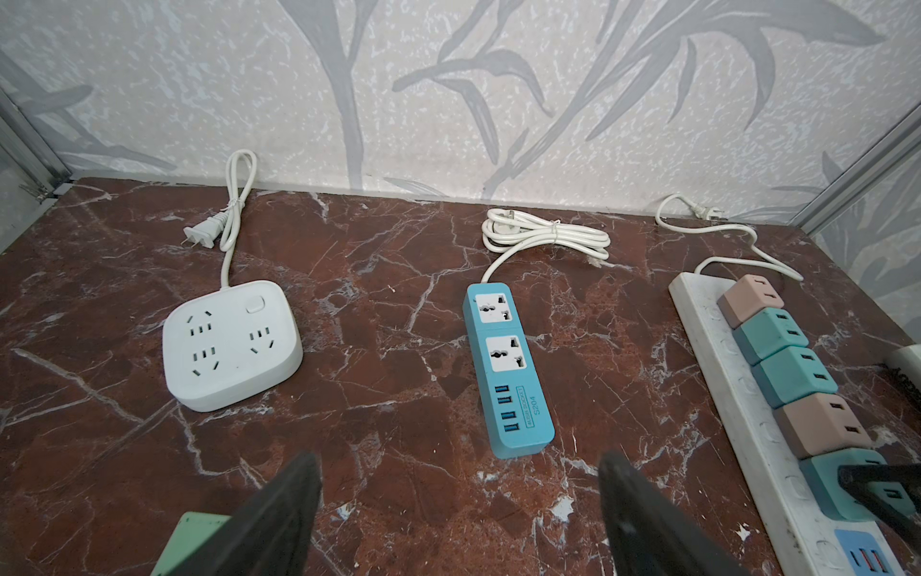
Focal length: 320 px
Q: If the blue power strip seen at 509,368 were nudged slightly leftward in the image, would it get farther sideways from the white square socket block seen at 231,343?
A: no
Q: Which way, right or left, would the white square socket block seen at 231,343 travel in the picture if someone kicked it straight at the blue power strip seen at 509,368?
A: right
